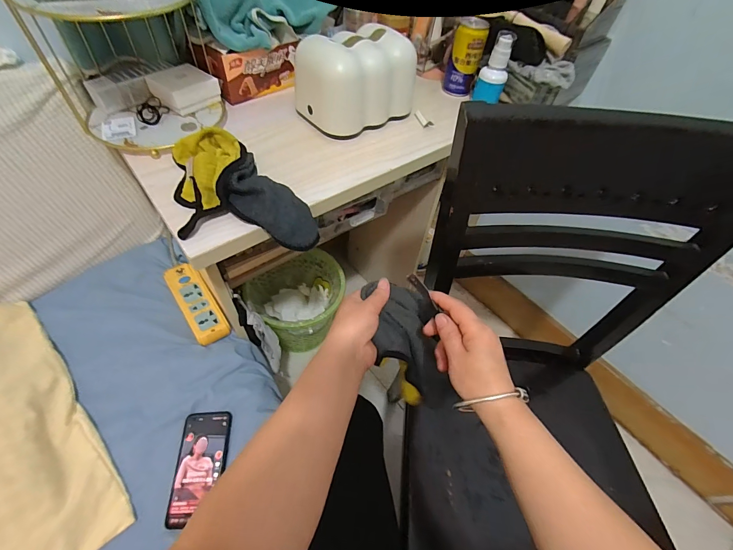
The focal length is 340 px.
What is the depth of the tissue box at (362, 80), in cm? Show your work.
Endpoints: (294, 80), (415, 80)
Real size ≈ 19.5 cm
Size in the image = 415 - 294 = 121 px
Distance = focal length * real size / size in the image = 340 * 19.5 / 121 = 54.8 cm
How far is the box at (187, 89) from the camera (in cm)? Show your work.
Endpoints: (156, 97), (216, 78)
Real size ≈ 10.0 cm
Size in the image = sqrt((216 - 156)^2 + (97 - 78)^2) = 63 px
Distance = focal length * real size / size in the image = 340 * 10.0 / 63 = 54.0 cm
